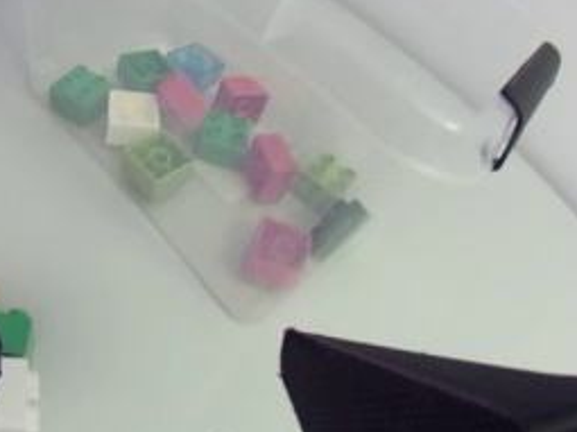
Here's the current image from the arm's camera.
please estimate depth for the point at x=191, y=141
22 centimeters.

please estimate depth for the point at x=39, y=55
29 centimeters.

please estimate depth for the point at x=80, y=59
25 centimeters.

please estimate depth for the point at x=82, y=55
25 centimeters.

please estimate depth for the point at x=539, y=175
53 centimeters.

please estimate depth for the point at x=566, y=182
53 centimeters.

